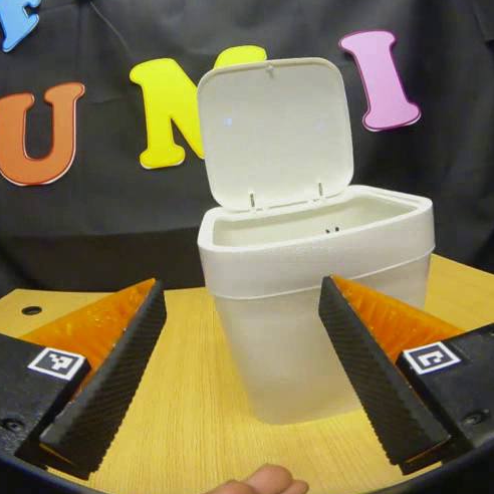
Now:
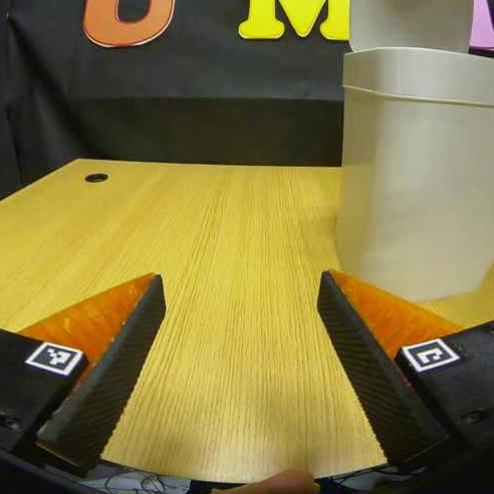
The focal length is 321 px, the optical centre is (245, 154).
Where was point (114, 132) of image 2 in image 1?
[42, 267]
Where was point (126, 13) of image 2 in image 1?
[32, 149]
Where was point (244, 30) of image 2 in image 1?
[145, 160]
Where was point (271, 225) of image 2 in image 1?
[182, 367]
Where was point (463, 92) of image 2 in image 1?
[293, 290]
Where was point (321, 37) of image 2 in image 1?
hidden
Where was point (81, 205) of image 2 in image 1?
hidden
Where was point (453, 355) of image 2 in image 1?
on the gripper
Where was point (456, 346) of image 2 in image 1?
on the gripper
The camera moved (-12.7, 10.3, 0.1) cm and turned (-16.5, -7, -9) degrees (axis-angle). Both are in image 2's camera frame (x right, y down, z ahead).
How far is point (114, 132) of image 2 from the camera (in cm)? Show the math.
In image 1: (42, 267)
Lens distortion: too large to triangulate
Depth by eye ≈ 74.5 cm
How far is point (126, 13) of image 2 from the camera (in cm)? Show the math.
In image 1: (32, 149)
Lens distortion: too large to triangulate
Depth by eye ≈ 69.0 cm
